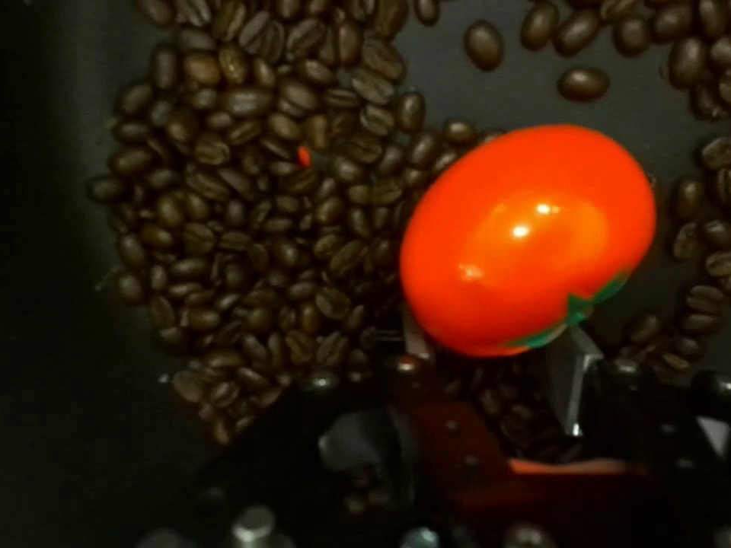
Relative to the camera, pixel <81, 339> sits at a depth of 0.158 metres.
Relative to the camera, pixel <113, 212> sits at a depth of 0.165 metres.
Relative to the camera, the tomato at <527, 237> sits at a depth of 0.112 metres.
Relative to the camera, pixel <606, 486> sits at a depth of 0.092 metres.
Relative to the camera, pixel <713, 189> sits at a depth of 0.150 metres.
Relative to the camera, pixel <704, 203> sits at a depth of 0.153 metres.
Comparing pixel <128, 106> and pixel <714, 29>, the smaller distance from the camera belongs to pixel <714, 29>.
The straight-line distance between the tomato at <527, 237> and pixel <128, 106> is 0.116 metres.
